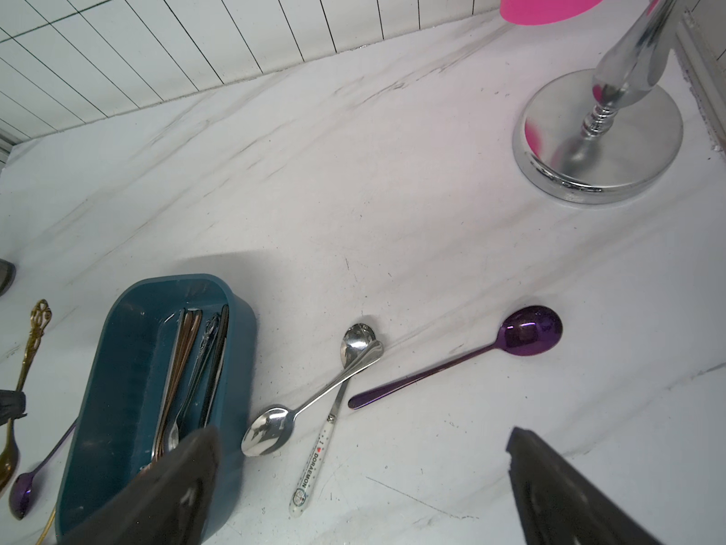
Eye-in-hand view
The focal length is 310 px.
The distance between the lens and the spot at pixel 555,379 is 0.272 m.
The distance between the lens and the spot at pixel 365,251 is 0.356 m.
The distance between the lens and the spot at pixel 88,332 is 0.422 m.
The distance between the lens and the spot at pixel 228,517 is 0.300 m.
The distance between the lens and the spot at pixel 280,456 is 0.308 m.
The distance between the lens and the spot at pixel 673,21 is 0.209 m.
